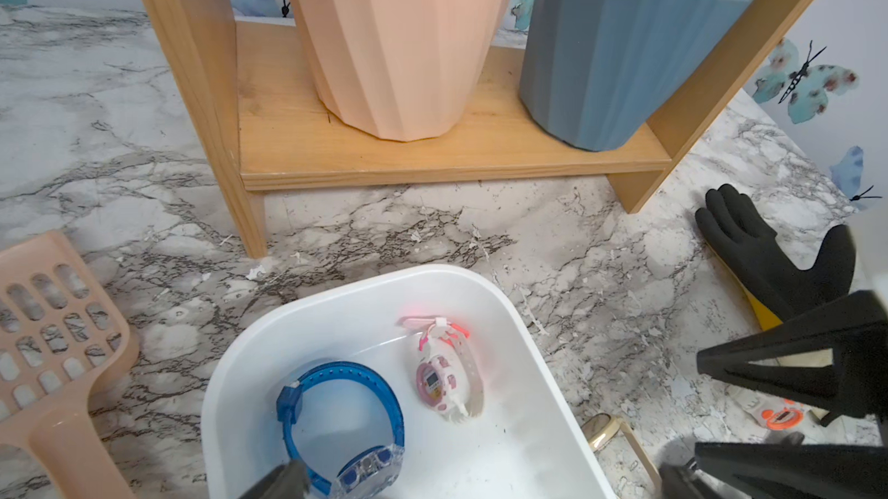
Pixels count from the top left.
The separation between the fingertips and the peach slotted plastic scoop at (41, 343) measures 276 millimetres.
Centering the tool tip on the blue watch at (369, 474) calls for a sideways translation of 56 millimetres left.
The forward distance from the fingertips along the gripper's axis to the blue watch at (369, 474) is 63 millimetres.
